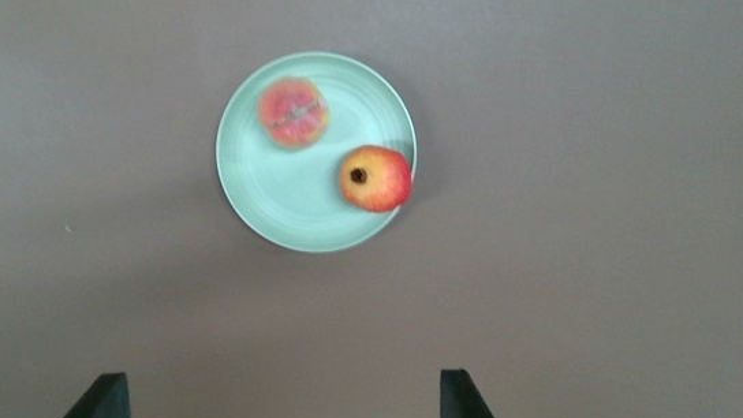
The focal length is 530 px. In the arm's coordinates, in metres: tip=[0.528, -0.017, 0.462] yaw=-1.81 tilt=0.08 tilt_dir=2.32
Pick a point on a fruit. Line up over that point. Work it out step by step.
Fruit: at (376, 178)
Going straight down, the gripper lands at: (323, 169)
Gap right in the image ≈ 0.057 m
Gap up in the image ≈ -0.001 m
Image right, in the arm's axes = (cos(yaw), sin(yaw)) = (cos(-1.81), sin(-1.81)) = (-0.237, -0.972)
Image up, in the arm's axes = (-sin(yaw), cos(yaw)) = (0.972, -0.237)
Move = gap right × image right + gap up × image up = 0.057 × (-0.237, -0.972) + (-0.001) × (0.972, -0.237) = (-0.014, -0.055) m
New position = tip + move = (0.528, -0.017) + (-0.014, -0.055) = (0.514, -0.072) m
Distance to move = √((-0.014)² + (-0.055)²) = 0.057 m
Already lined up (within 0.02 m)? 0.057 ≥ 0.02, so no
